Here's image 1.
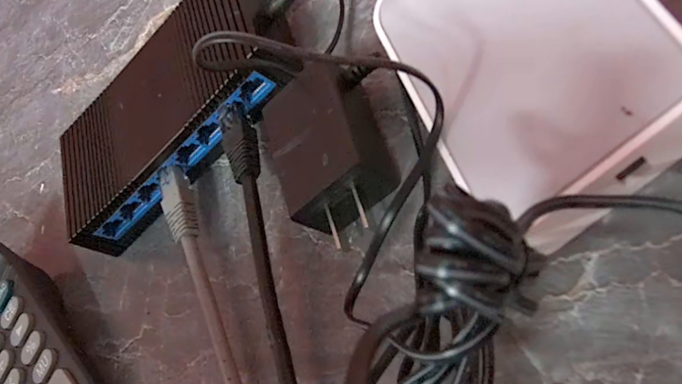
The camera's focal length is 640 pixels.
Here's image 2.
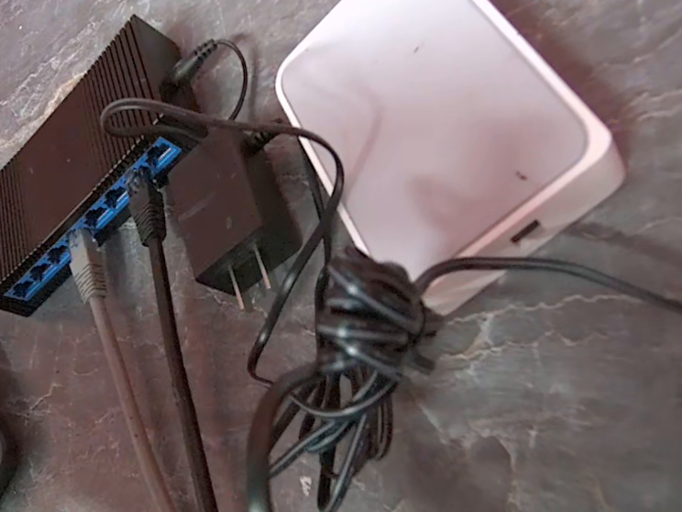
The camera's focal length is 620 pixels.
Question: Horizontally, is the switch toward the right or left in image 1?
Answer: left

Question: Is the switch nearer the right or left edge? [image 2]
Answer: left

